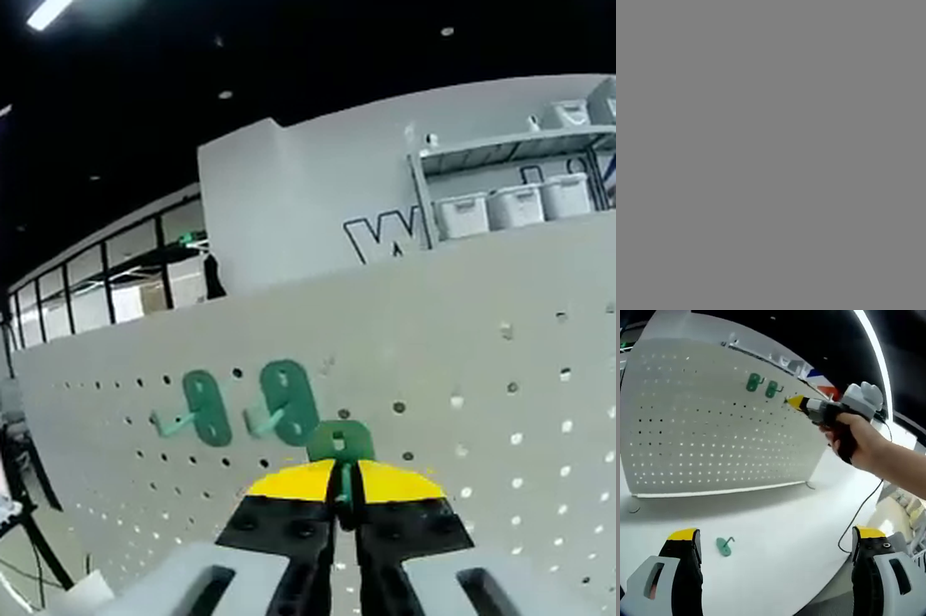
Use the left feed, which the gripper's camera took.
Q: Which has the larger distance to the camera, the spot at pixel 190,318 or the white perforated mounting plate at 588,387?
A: spot at pixel 190,318
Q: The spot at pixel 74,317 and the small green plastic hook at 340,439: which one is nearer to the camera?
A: small green plastic hook at 340,439
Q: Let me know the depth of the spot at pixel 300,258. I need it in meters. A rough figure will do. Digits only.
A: 2.70
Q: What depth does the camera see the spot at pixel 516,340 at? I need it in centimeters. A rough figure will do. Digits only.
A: 13
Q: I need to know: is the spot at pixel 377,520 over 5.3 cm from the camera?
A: Yes
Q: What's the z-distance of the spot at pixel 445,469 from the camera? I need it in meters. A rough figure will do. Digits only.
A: 0.15
